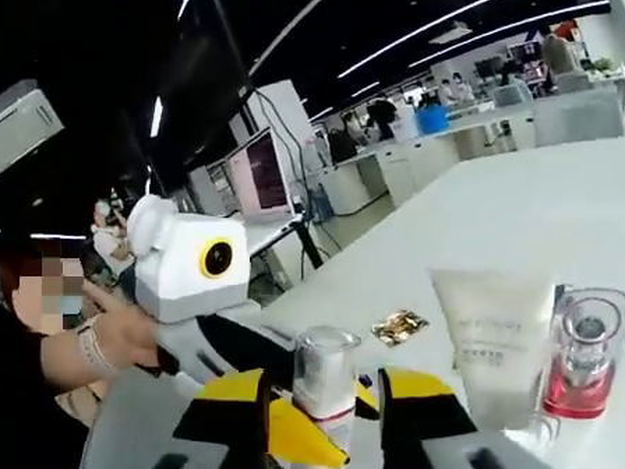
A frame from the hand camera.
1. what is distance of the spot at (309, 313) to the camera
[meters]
0.534
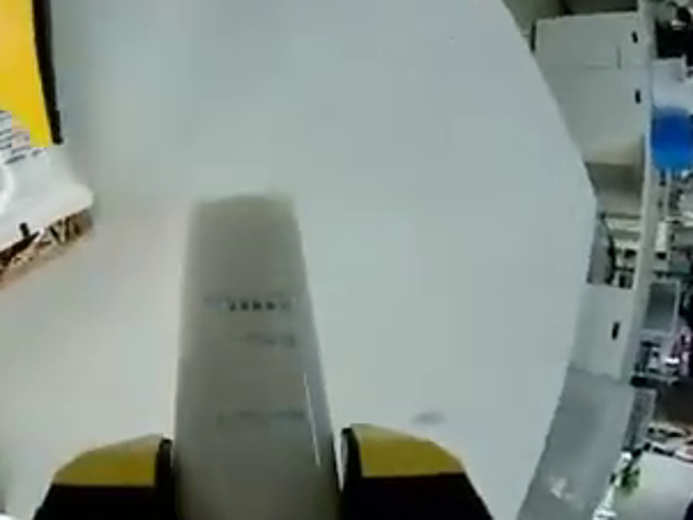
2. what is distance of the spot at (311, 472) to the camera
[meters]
0.098
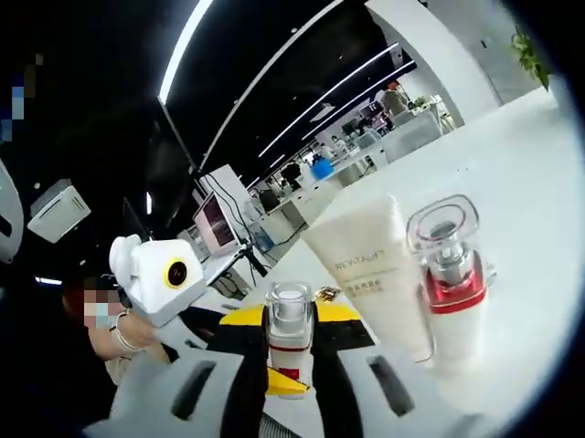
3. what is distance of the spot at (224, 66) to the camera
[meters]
1.843
